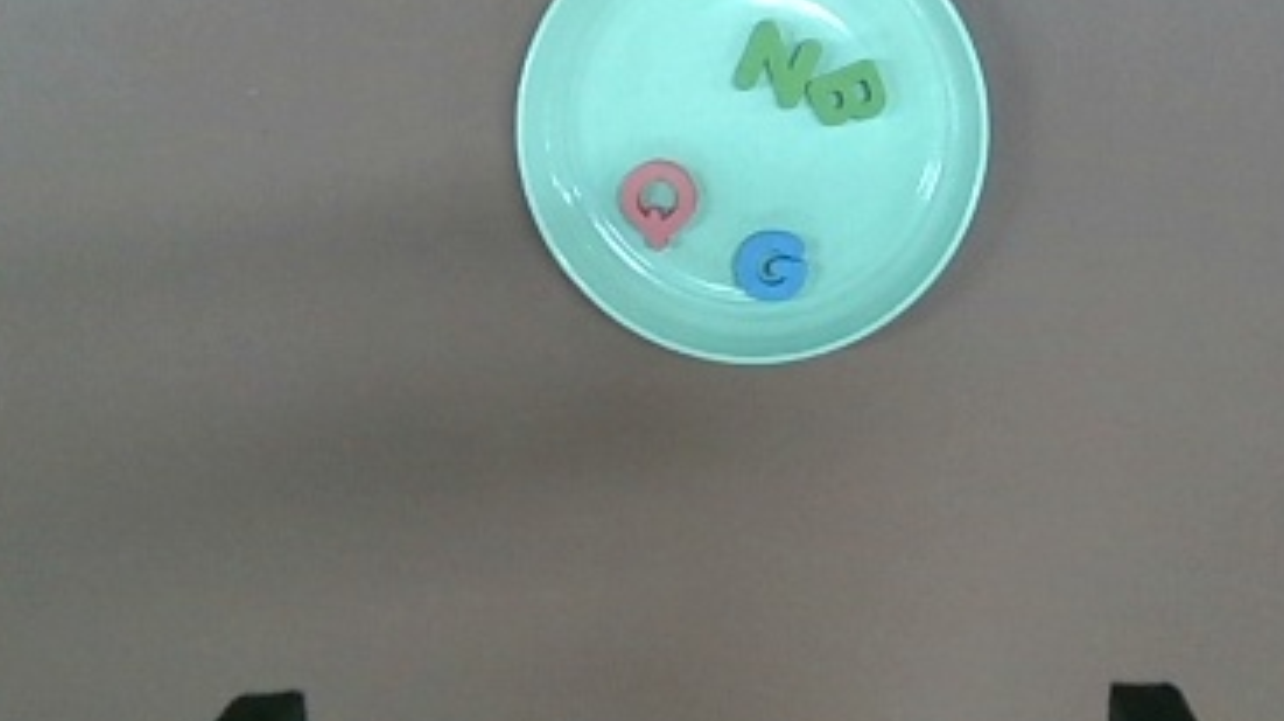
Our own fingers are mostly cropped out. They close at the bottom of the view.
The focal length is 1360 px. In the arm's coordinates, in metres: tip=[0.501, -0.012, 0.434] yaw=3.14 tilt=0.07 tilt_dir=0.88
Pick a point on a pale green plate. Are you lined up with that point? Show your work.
Pale green plate: at (841, 162)
Spot straight below the gripper: (806, 188)
Error right in the picture ≈ 0.015 m
Error up in the picture ≈ 0.012 m
Picture right, in the arm's axes = (cos(yaw), sin(yaw)) = (cos(3.14), sin(3.14)) = (-1.000, 0.002)
Picture up, in the arm's axes = (-sin(yaw), cos(yaw)) = (-0.002, -1.000)
Move = error right * picture right + error up * picture up = 0.015 * (-1.000, 0.002) + 0.012 * (-0.002, -1.000) = (-0.015, -0.012) m
Target = tip + move = (0.501, -0.012) + (-0.015, -0.012) = (0.486, -0.024) m
Length of the move = sqrt((-0.015)^2 + (-0.012)^2) = 0.019 m
Lined up (within 0.02 m)? 0.019 < 0.02, so yes
